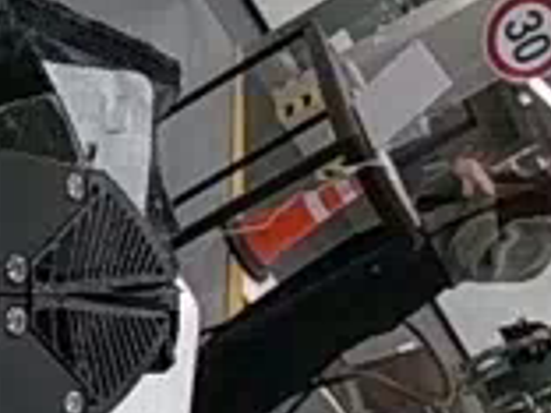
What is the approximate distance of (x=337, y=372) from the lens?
2570mm

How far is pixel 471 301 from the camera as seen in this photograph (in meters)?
6.96

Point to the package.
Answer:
(111,118)

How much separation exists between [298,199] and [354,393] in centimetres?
122.4

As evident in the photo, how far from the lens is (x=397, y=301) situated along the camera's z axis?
1941 mm

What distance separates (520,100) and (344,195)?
4369mm

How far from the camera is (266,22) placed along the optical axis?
7279 mm

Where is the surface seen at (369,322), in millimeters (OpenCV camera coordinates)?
(244, 302, 1963)

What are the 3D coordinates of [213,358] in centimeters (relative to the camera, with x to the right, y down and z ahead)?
(-15.6, 39.9, 203.1)

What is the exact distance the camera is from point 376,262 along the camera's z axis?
1.94 meters

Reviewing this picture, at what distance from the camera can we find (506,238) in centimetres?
186.1

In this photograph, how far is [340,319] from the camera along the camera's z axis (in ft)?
6.46

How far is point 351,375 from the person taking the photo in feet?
8.43
